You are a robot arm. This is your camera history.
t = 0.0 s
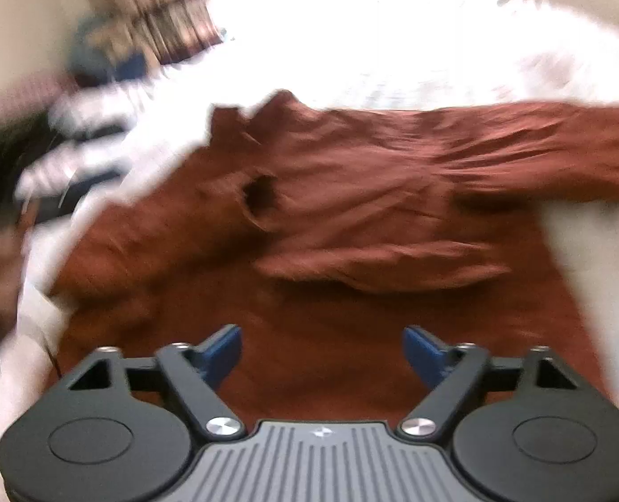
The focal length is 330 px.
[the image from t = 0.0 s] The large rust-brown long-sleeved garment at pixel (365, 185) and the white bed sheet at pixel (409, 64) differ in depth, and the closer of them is the large rust-brown long-sleeved garment.
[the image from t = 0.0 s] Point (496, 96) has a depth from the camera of 41.3 cm.
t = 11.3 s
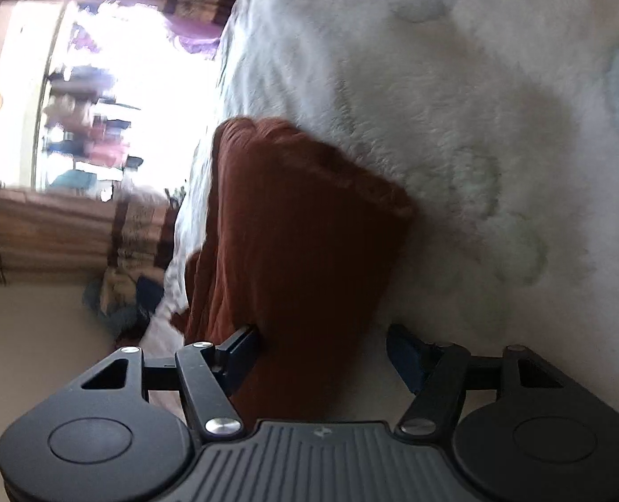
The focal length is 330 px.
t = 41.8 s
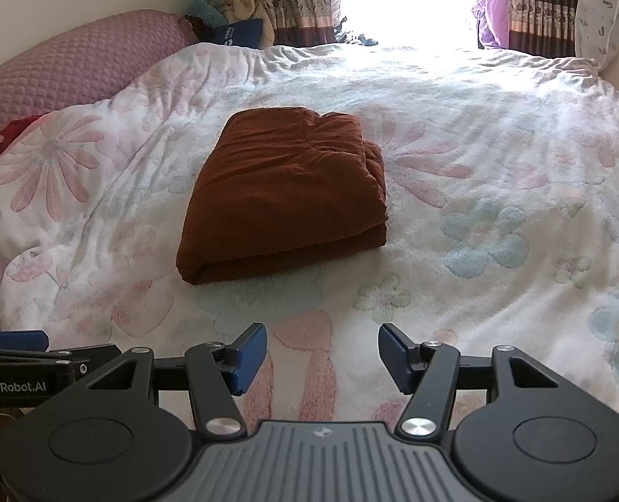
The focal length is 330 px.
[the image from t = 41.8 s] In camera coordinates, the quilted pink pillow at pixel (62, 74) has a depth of 89.8 cm.
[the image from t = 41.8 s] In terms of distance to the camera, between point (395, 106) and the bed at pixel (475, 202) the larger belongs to point (395, 106).
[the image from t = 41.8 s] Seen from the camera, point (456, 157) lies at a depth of 55.7 cm.
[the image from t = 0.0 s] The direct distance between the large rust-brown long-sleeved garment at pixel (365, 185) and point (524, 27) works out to 79.2 cm.
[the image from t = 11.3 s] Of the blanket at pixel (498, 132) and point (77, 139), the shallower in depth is the blanket at pixel (498, 132).
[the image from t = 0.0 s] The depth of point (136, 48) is 151.0 cm.
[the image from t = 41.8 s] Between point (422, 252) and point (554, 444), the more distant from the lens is point (422, 252).
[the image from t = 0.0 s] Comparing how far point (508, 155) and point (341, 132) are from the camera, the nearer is point (508, 155).
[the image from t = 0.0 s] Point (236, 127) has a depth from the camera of 51.1 cm.
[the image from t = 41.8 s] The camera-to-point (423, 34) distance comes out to 216.5 cm.
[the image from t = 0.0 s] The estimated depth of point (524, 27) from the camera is 61.6 cm.
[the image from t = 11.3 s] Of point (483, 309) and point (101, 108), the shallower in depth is point (483, 309).
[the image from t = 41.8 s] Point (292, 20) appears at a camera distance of 168.9 cm.
